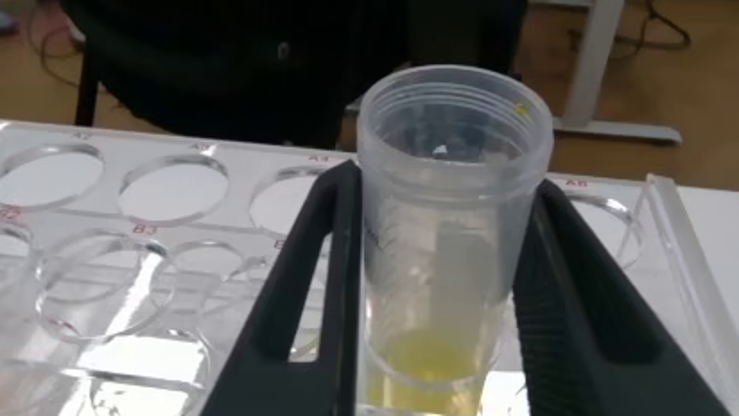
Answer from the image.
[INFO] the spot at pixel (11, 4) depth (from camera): 2.25 m.
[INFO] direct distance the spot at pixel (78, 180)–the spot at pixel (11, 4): 2.44 m.
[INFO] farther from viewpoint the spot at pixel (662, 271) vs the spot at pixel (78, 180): The spot at pixel (78, 180).
